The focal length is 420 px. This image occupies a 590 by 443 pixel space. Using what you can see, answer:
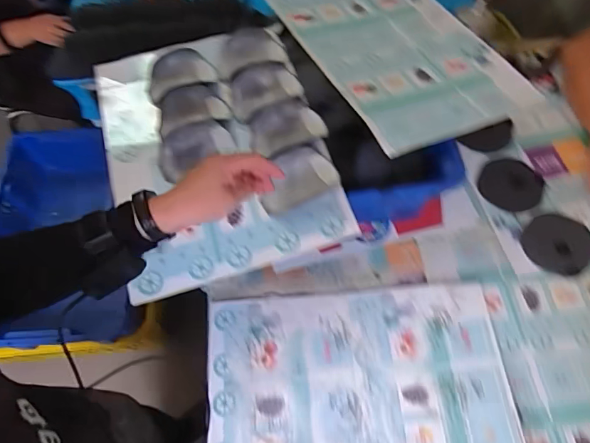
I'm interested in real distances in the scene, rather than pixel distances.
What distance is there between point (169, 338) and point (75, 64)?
0.86 m

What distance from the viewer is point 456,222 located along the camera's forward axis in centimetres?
89.7

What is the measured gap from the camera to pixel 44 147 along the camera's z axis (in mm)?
1359

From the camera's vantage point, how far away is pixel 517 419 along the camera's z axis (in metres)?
0.72

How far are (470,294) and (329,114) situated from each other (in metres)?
0.45

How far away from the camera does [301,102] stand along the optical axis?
79.0 centimetres

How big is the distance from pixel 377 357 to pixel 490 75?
0.63m

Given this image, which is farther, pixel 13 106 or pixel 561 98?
pixel 13 106

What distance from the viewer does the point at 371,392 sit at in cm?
75.0

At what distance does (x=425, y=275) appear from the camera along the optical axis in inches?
33.32

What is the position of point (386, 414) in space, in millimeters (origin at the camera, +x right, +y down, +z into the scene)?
(161, 338, 731)

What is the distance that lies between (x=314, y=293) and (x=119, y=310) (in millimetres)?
554

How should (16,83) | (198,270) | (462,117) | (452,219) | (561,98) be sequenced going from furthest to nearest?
(16,83) > (561,98) > (452,219) > (462,117) > (198,270)

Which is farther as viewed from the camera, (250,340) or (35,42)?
(35,42)

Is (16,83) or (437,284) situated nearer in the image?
(437,284)

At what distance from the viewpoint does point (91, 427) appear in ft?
1.74

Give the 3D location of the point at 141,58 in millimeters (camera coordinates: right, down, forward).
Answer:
(-319, -339, 870)

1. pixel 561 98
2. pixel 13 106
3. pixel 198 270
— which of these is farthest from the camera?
pixel 13 106

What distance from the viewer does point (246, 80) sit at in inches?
31.73

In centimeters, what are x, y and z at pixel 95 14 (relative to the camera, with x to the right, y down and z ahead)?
(-52.5, -54.2, 109.5)

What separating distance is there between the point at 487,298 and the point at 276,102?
1.835 feet

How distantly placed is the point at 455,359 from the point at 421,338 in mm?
67

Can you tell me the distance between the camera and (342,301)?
2.707ft
